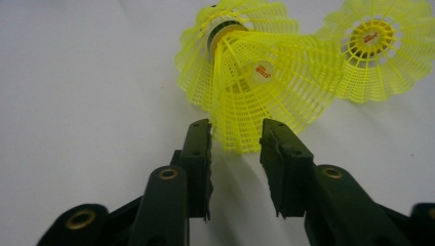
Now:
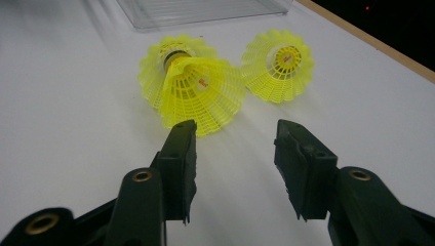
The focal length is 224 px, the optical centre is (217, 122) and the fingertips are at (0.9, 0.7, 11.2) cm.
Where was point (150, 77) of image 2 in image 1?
[189, 58]
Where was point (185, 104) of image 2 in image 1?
[235, 100]
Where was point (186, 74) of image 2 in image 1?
[238, 57]
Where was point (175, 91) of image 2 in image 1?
[223, 81]
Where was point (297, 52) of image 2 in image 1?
[391, 29]
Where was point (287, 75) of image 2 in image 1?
[370, 61]
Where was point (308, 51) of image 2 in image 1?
[430, 28]
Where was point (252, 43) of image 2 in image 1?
[334, 14]
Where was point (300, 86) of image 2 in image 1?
[399, 81]
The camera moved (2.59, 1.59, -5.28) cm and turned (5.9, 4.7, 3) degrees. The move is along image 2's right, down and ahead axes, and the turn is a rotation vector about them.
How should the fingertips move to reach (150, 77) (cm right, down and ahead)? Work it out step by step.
Match in image 1: (189, 58)
Lens distortion: small
Without the rotation = (189, 58) rotated by (-5.9, -4.7, -3) degrees = (168, 84)
Shift in x = 168 - 150 = 18 px
Pixels from centre = 168 - 217 = -49 px
Depth = (focal length · move right - pixels from centre · move ahead) / shift = (224 · 2.59 - (-49) · (-5.28)) / 18 = (580.16 - 258.72) / 18 = 321.44 / 18 = 17.9 cm
Right of the camera = (x - centre x) · depth / focal length = (150 - 217) · 17.9 / 224 = -5.4 cm
Down from the camera = (y - centre y) · depth / focal length = (77 - 122) · 17.9 / 224 = -3.6 cm
Offset = (right, down, depth) - fingertips = (-5.4, -3.6, 17.9) - (0.9, 0.7, 11.2) = (-6.3, -4.3, 6.7) cm
Would the fingertips close on that exact spot? no
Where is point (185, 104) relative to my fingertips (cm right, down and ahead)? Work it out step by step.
Match in image 1: (235, 100)
Lens distortion: small
Without the rotation = (235, 100) rotated by (-5.9, -4.7, -3) degrees = (216, 123)
Shift in x = 216 - 185 = 31 px
Pixels from centre = 216 - 217 = -1 px
Depth = (focal length · move right - pixels from centre · move ahead) / shift = (224 · 2.59 - (-1) · (-5.28)) / 31 = (580.16 - 5.28) / 31 = 574.88 / 31 = 18.5 cm
Right of the camera = (x - centre x) · depth / focal length = (185 - 217) · 18.5 / 224 = -2.6 cm
Down from the camera = (y - centre y) · depth / focal length = (104 - 122) · 18.5 / 224 = -1.5 cm
Offset = (right, down, depth) - fingertips = (-2.6, -1.5, 18.5) - (0.9, 0.7, 11.2) = (-3.5, -2.2, 7.3) cm
Would the fingertips close on that exact spot? no
